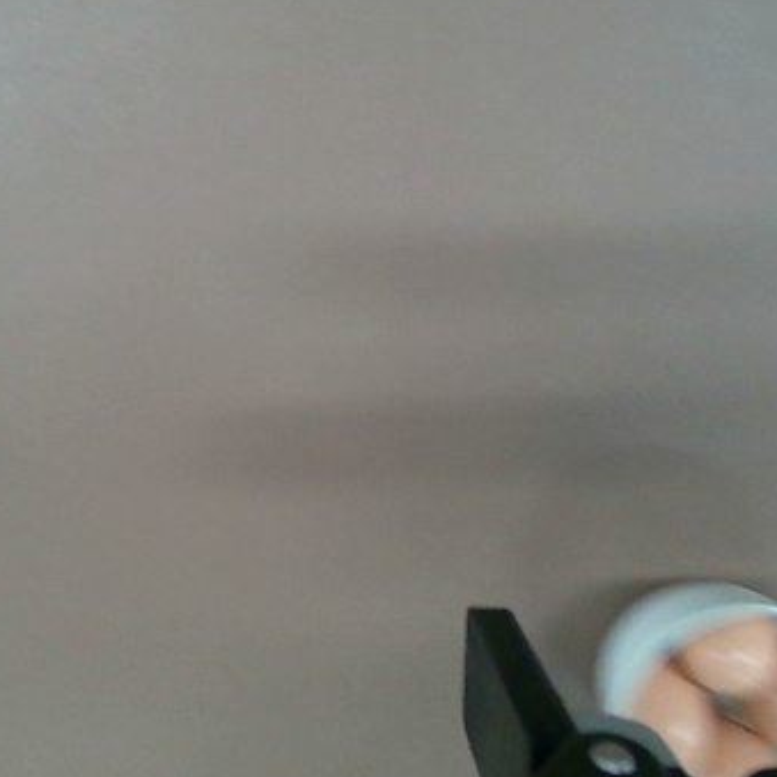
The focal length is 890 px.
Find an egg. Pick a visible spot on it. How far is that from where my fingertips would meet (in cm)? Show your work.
Where the fingertips would meet: at (212, 626), depth ≈ 16.4 cm
Egg: at (736, 656), depth ≈ 38.3 cm
Forward = object depth - fingertip depth = 38.3 - 16.4 = 21.9 cm
Right of the fingertips ≈ 21.4 cm
Down from the fingertips ≈ 9.4 cm
Straight-line distance = √(forward² + right² + down²) = √(21.9² + 21.4² + 9.4²) = 32.0 cm
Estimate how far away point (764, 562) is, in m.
0.429
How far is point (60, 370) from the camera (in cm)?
40.5
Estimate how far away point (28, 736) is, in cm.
44.2
